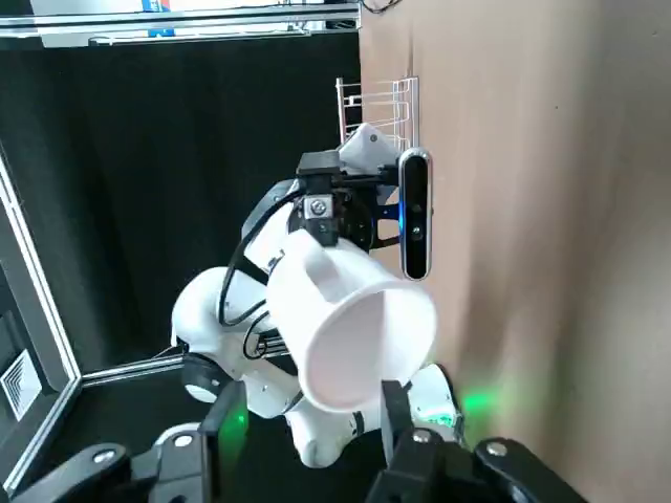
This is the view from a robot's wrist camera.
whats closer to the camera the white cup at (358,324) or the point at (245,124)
the white cup at (358,324)
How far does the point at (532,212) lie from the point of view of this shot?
61.4 centimeters
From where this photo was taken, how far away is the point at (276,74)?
134.7 centimeters
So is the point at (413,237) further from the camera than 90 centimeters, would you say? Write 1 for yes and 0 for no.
0
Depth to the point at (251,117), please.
137.8 centimeters
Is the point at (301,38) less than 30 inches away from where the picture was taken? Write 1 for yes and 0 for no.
0
